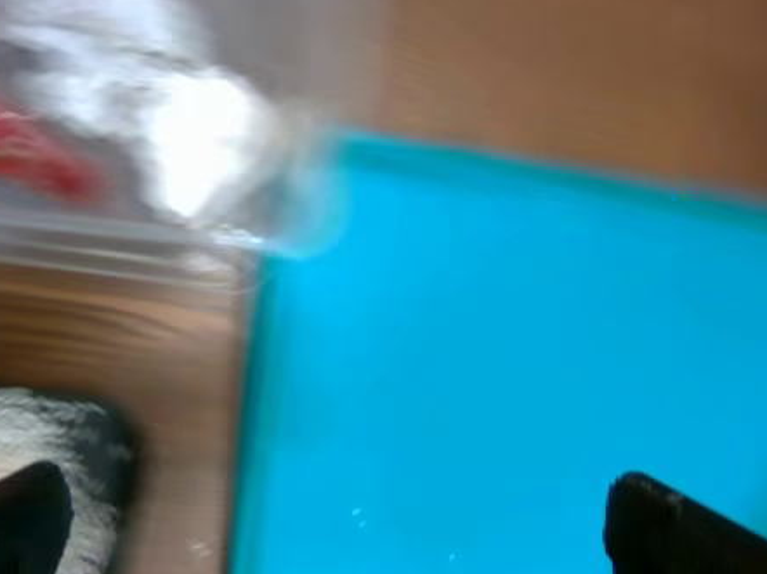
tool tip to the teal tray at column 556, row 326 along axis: 22.1 cm
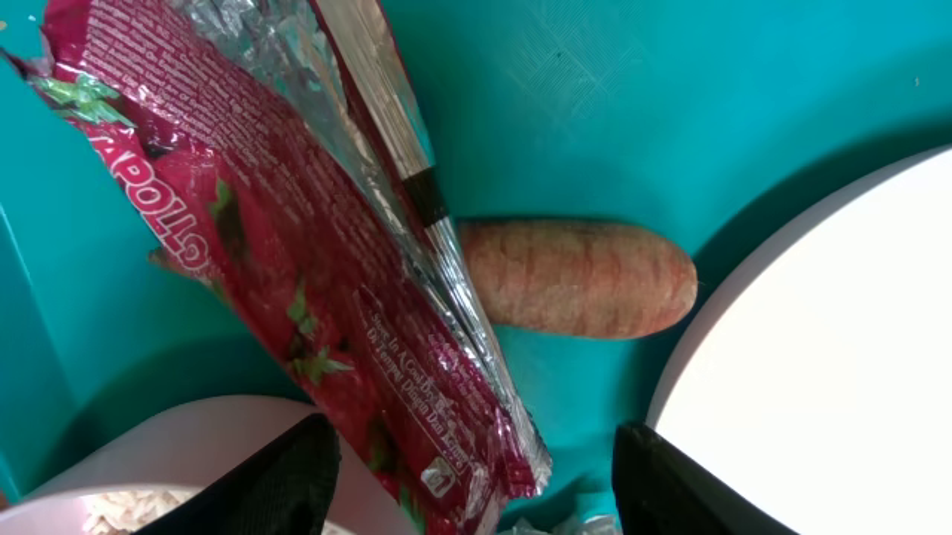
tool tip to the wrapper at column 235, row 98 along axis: 1.3 cm
